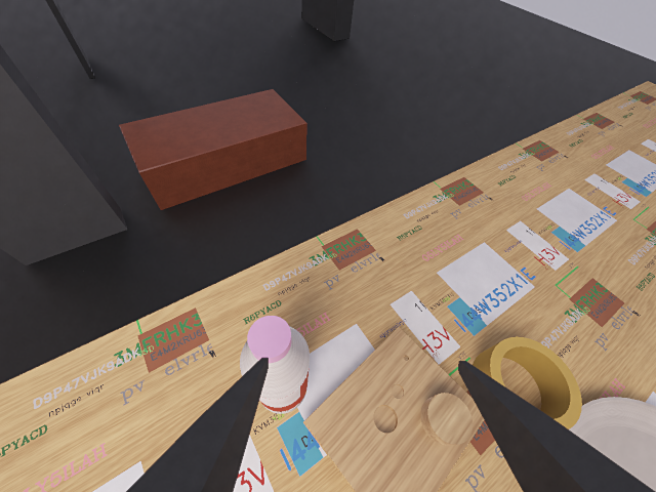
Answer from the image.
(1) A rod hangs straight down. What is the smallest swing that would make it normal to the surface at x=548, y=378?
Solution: 90 degrees
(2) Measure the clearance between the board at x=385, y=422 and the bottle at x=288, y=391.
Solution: 1.7 centimetres
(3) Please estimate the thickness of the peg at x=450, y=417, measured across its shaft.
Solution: 4.7 centimetres
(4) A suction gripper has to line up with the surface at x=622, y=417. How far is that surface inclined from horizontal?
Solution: 21 degrees
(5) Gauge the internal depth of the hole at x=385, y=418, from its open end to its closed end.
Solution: 0.8 centimetres
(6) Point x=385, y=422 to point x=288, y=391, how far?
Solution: 15.8 centimetres
